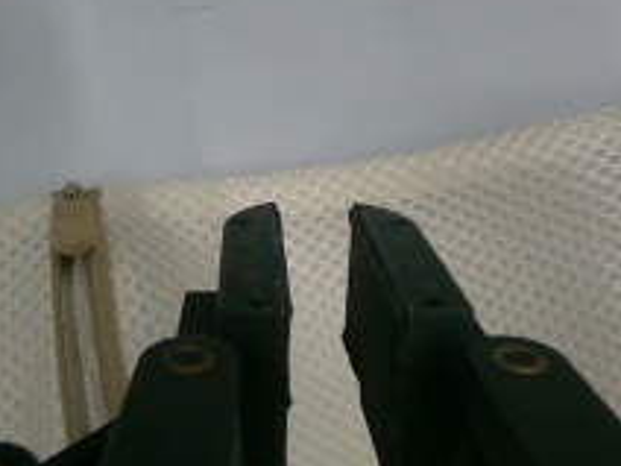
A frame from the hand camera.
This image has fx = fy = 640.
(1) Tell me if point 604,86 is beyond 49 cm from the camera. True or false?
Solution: False
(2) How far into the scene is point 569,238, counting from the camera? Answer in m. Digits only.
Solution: 0.172
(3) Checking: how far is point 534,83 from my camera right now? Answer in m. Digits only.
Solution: 0.205
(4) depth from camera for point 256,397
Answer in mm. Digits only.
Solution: 77
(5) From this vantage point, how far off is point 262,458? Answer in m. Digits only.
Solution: 0.080
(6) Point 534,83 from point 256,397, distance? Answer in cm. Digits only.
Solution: 16.3
